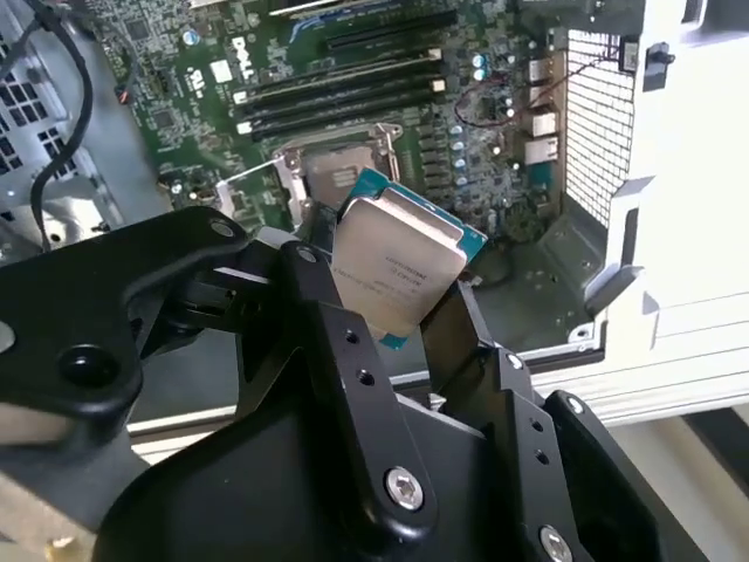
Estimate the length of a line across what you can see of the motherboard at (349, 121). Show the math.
Physical size ≈ 30.8 cm
Edges: (137, 121), (556, 121)
Apparent size = 556 − 137 = 419 px
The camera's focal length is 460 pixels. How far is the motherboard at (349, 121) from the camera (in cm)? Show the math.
Distance from the camera = focal length × physical size ÷ apparent size = 460 × 30.8 ÷ 419 = 33.8 cm
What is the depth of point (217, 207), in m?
0.380
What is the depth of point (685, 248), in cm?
44.2
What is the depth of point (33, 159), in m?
0.319
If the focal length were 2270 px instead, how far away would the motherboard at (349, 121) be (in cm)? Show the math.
Distance from the camera = focal length × physical size ÷ apparent size = 2270 × 30.8 ÷ 419 = 166.9 cm
